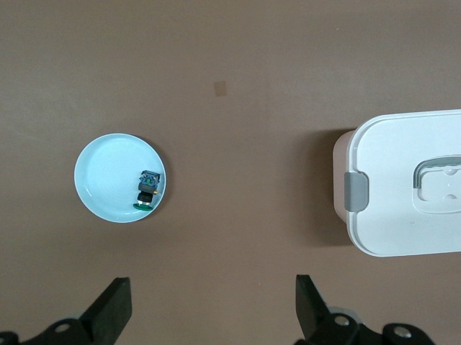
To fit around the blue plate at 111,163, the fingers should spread 18.6cm.
